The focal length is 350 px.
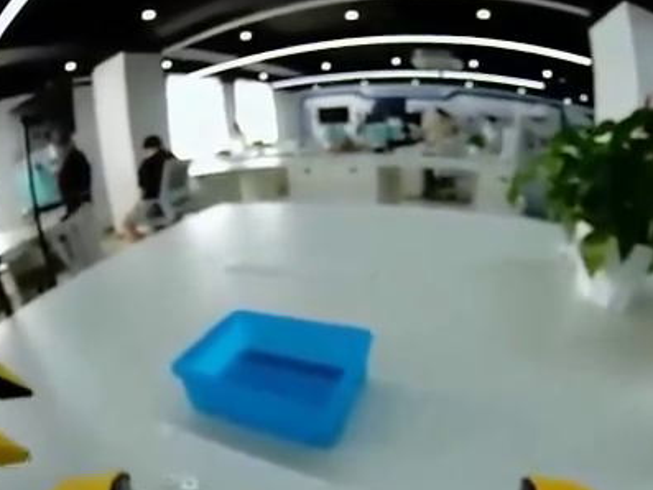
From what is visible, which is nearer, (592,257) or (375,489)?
(375,489)

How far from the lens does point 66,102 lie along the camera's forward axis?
135.1 centimetres

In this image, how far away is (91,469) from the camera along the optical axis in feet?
0.73

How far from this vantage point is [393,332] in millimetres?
431

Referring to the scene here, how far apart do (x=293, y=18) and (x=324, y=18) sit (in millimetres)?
381

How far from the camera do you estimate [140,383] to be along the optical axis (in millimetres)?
348

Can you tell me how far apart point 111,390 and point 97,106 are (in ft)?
13.99

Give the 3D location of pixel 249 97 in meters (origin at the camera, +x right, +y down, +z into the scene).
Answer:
(-1.270, -2.540, 5.469)

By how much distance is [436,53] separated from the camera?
4.60 meters

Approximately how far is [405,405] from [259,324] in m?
0.19

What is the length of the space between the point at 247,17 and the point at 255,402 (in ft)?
13.44

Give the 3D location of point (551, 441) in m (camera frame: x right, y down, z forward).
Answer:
(0.212, 0.169, 0.234)

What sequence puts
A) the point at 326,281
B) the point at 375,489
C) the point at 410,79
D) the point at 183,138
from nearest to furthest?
the point at 375,489
the point at 326,281
the point at 183,138
the point at 410,79

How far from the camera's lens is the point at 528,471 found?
8.30 inches

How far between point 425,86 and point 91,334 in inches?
221.87

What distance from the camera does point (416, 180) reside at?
172.03 inches

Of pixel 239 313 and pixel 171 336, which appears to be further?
pixel 171 336

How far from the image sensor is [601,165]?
0.36 m

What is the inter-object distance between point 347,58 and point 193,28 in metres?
2.77

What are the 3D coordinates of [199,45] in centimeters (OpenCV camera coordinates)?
(-170.2, -287.7, 408.8)

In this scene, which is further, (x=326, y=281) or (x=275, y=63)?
(x=275, y=63)

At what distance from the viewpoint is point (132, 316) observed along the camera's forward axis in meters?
0.51

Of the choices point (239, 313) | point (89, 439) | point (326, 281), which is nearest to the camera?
point (89, 439)
